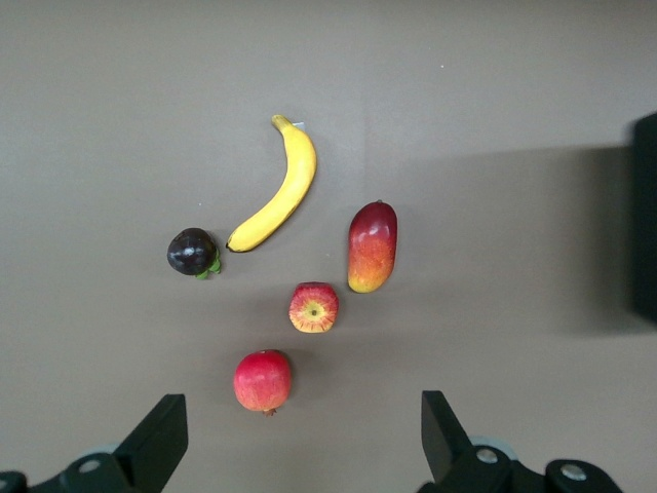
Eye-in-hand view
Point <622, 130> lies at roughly 53.8 cm from the camera.
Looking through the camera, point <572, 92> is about 53.1 cm away.
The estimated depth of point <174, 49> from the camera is 52.0 cm.
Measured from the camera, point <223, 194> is 54.5 cm away.
